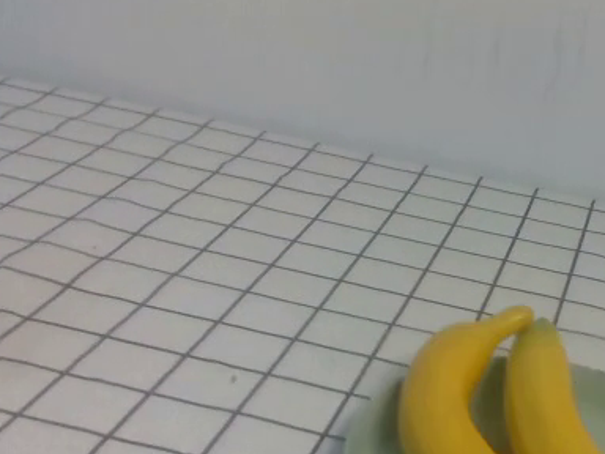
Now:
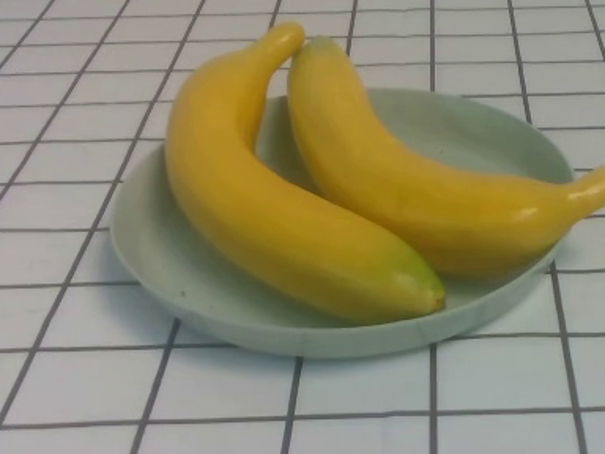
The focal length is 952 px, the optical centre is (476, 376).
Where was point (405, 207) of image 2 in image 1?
out of view
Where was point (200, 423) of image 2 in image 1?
out of view
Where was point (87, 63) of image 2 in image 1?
[346, 273]
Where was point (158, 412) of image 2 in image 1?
out of view
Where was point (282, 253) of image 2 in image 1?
out of view
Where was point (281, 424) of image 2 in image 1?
out of view
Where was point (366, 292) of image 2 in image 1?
out of view
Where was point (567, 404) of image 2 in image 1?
out of view
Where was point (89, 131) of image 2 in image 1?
[336, 340]
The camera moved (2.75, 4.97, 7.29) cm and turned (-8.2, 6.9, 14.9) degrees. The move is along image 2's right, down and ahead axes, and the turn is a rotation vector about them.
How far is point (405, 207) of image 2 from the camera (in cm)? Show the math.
In image 1: out of view, so can't triangulate
Depth by eye ≈ 35.0 cm
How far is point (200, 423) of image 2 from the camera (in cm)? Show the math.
In image 1: out of view, so can't triangulate
Depth by eye ≈ 32.2 cm
